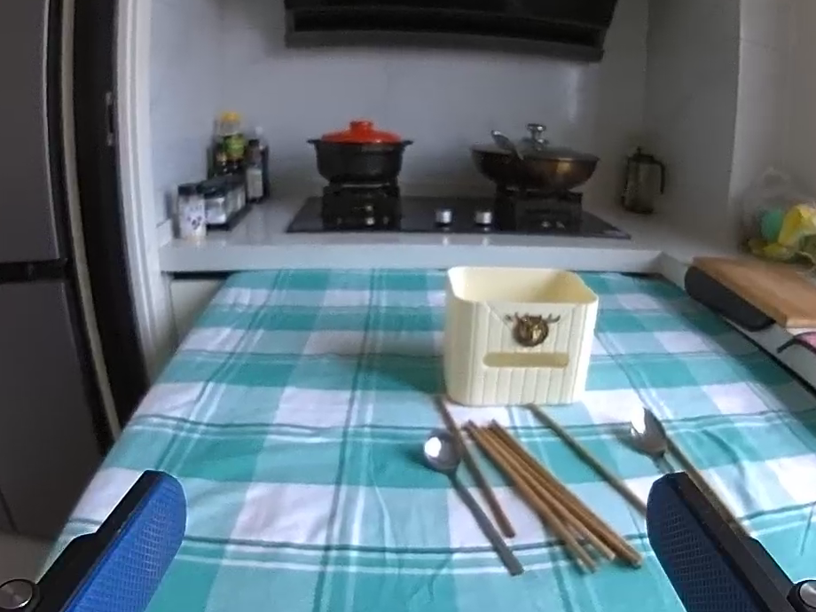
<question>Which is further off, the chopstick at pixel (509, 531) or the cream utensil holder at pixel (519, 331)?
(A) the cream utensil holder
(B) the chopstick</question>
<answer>A</answer>
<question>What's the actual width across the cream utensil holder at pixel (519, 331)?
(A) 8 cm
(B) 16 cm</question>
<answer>B</answer>
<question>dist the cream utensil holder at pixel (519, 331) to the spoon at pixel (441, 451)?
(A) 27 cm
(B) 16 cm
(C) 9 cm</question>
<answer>B</answer>
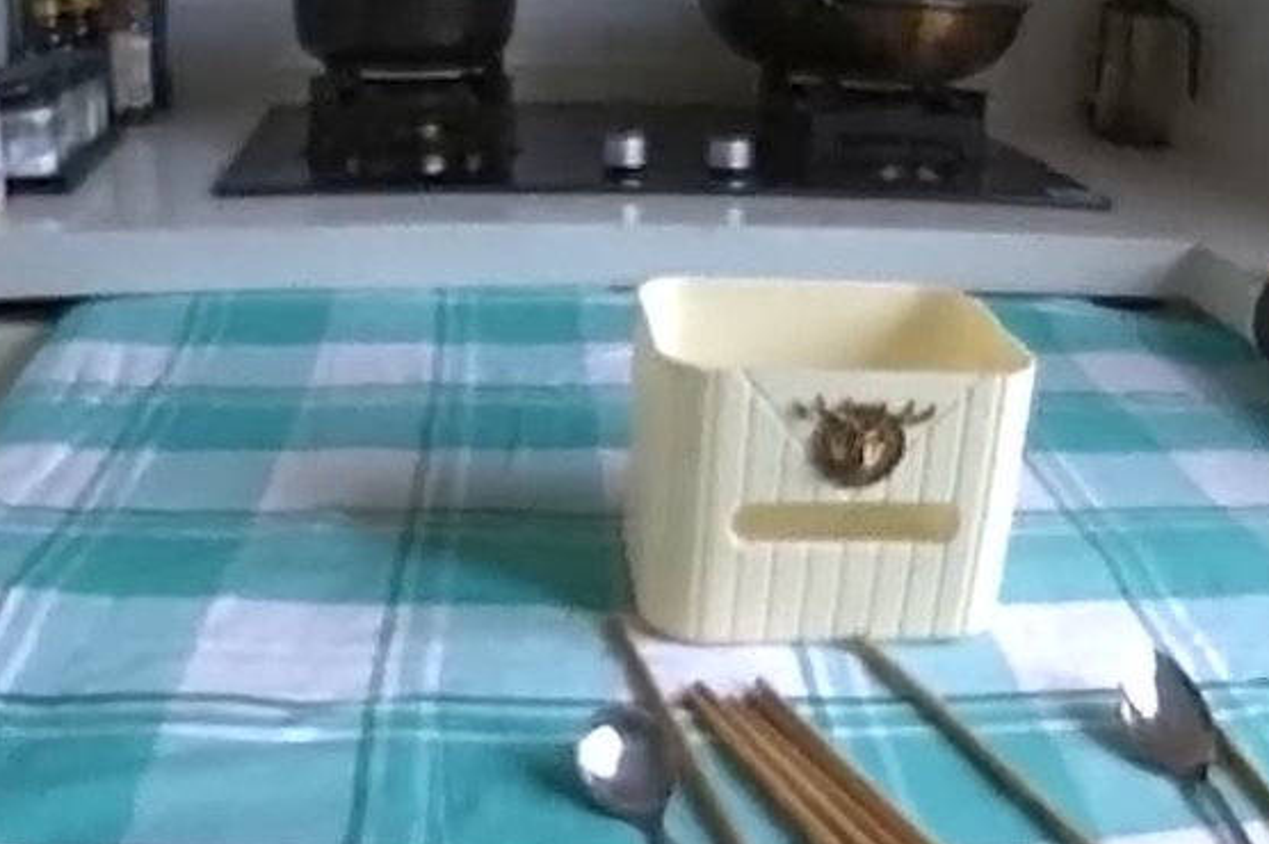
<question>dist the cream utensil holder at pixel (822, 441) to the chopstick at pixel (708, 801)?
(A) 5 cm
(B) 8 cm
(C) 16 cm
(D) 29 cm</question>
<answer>C</answer>
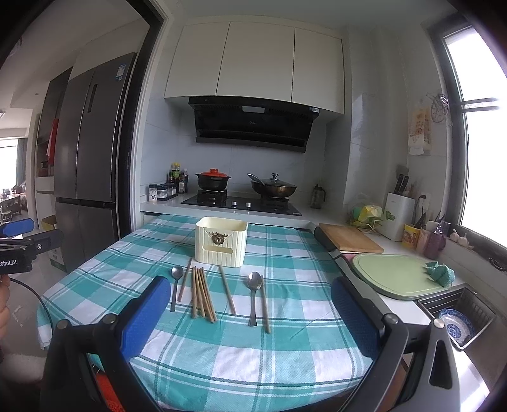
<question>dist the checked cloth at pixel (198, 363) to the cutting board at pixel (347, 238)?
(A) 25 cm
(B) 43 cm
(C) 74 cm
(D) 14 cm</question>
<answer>C</answer>
